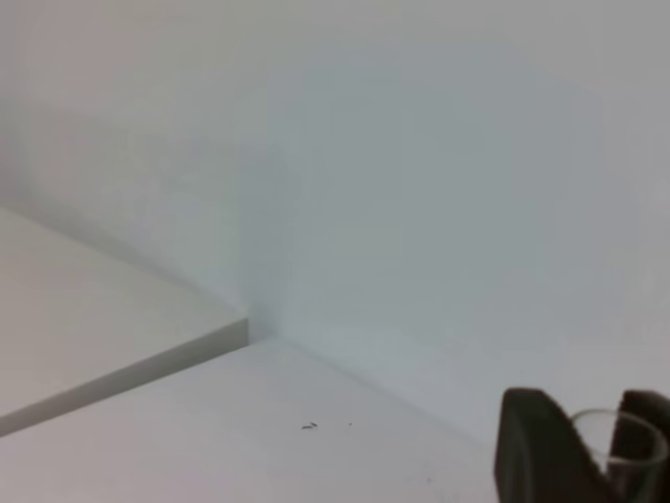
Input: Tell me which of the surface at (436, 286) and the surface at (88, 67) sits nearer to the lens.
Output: the surface at (436, 286)
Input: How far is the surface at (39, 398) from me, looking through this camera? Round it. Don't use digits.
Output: forty-nine centimetres
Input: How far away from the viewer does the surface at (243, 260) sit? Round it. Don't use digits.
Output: fifty-eight centimetres
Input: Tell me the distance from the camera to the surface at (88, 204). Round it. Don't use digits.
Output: seventy-five centimetres
